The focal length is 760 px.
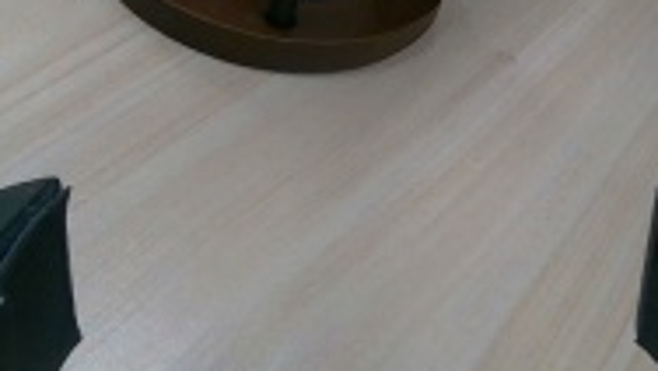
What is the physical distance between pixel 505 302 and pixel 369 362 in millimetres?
38

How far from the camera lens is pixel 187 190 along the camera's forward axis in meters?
0.17

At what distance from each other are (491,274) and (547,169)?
0.140 ft

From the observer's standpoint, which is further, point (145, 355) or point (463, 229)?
point (463, 229)

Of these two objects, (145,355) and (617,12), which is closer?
(145,355)

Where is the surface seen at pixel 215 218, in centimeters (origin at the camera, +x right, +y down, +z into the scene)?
(-2.5, 0.7, 16.3)

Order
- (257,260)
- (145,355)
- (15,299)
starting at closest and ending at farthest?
(15,299), (145,355), (257,260)

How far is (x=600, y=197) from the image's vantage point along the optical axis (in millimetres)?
202

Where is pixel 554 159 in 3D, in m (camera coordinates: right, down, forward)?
(0.060, -0.007, 0.207)

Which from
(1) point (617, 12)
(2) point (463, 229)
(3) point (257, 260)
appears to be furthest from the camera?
(1) point (617, 12)

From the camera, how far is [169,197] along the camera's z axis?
163 millimetres

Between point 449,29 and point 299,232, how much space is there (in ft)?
0.32

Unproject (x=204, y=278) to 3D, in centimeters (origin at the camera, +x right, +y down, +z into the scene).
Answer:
(-2.5, 1.9, 15.3)

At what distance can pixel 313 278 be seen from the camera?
161 millimetres

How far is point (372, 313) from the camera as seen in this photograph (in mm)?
159

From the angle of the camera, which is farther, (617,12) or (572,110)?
(617,12)

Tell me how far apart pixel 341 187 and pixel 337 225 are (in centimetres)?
1.2

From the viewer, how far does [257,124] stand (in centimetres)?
18.5

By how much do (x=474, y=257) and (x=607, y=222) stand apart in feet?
0.14

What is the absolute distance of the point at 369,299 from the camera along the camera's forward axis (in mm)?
161

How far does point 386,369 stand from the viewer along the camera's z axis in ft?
0.50

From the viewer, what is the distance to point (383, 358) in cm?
15.3

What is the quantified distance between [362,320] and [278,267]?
0.81 inches
